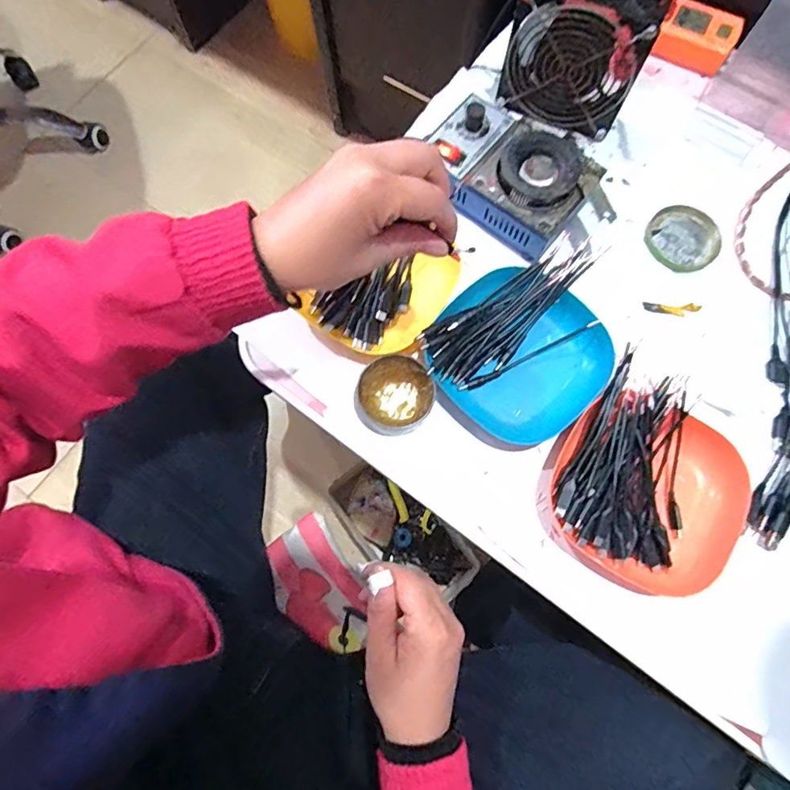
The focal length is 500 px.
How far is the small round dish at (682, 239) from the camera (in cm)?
47.2
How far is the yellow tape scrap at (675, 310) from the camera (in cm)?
45.2
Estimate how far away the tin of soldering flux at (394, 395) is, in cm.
41.7
